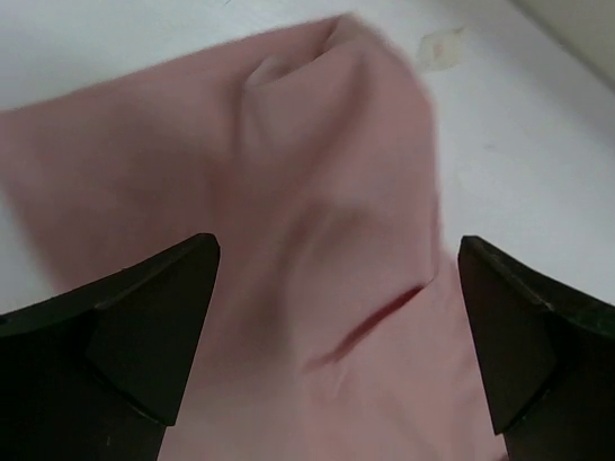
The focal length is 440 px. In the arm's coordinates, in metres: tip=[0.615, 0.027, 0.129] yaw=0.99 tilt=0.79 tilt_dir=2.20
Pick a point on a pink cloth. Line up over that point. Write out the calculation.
Pink cloth: pixel (284, 142)
Going straight down, the gripper lands at: (282, 198)
Offset right in the picture ≈ 0.003 m
Offset up in the picture ≈ 0.030 m
Picture right, in the arm's axes = (cos(yaw), sin(yaw)) = (cos(0.99), sin(0.99)) = (0.549, 0.836)
Picture up, in the arm's axes = (-sin(yaw), cos(yaw)) = (-0.836, 0.549)
Move = offset right × picture right + offset up × picture up = 0.003 × (0.549, 0.836) + 0.030 × (-0.836, 0.549) = (-0.023, 0.019) m
Goal = tip + move = (0.615, 0.027) + (-0.023, 0.019) = (0.592, 0.046) m
Distance to move = √((-0.023)² + 0.019²) = 0.030 m
Lined up already (within 0.02 m)? 0.030 ≥ 0.02, so no
